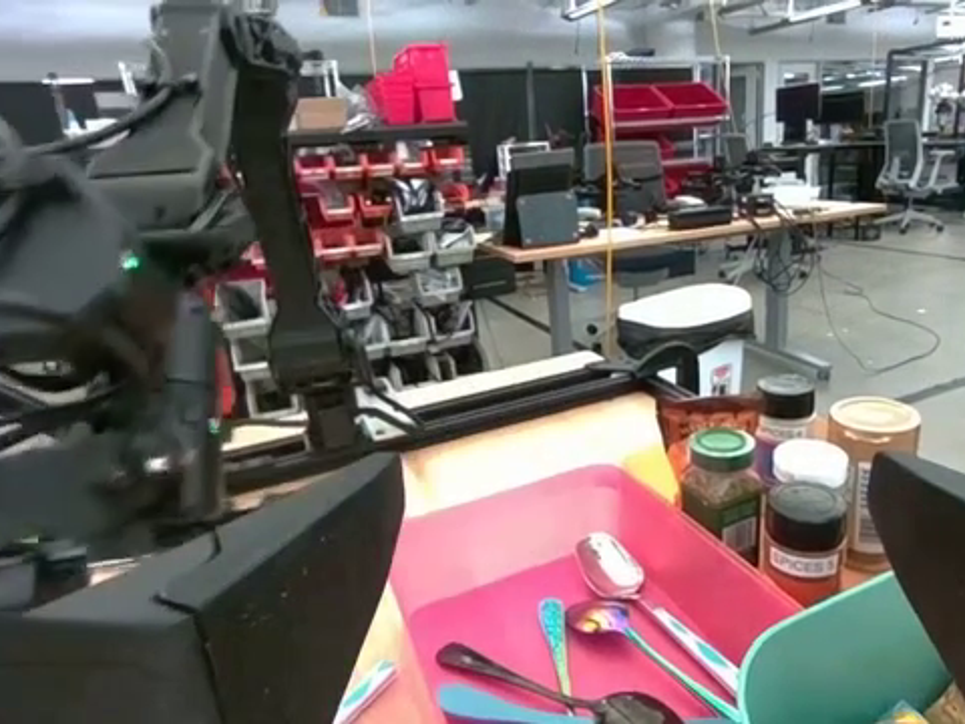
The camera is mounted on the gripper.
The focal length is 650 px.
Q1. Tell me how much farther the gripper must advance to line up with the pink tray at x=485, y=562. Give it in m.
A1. 0.302 metres

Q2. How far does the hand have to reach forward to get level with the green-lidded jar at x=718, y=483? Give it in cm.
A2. 27.7 centimetres

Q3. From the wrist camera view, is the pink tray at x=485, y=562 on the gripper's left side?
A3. yes

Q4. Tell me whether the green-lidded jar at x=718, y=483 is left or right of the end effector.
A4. right

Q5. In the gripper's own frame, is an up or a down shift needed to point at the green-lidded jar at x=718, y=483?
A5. down

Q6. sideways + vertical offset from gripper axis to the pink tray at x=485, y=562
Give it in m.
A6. left by 0.075 metres and down by 0.247 metres

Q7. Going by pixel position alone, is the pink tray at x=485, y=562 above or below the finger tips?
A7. below

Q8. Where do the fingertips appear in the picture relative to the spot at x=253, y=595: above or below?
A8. above

